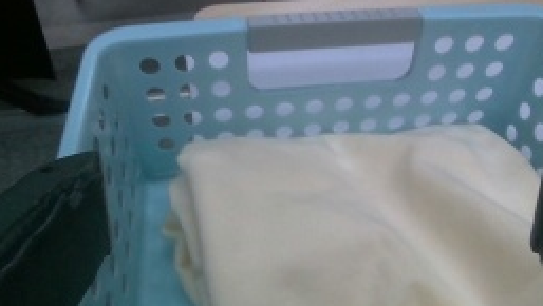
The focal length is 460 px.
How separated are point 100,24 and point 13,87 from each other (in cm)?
37.5

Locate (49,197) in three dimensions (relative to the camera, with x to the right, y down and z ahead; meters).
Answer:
(-0.035, 0.007, 0.073)

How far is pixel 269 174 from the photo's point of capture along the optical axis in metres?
0.19

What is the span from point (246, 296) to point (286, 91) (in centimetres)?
10.5

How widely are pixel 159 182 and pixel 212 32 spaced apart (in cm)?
8.6

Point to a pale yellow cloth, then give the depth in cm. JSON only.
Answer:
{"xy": [377, 266], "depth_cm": 15.6}

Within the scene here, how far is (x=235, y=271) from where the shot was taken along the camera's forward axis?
0.499ft

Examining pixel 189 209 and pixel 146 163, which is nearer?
pixel 189 209

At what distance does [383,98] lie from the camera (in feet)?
0.75

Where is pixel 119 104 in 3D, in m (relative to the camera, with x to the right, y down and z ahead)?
(-0.066, -0.021, 0.197)

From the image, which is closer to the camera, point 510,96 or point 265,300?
point 265,300

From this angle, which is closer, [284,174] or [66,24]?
[284,174]

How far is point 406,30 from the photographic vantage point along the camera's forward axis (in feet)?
0.67

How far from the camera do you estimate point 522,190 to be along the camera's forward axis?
189mm

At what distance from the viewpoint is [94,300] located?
13.7cm

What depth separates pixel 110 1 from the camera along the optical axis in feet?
4.92

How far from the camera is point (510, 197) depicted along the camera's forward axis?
0.18 metres

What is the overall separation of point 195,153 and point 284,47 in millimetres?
61
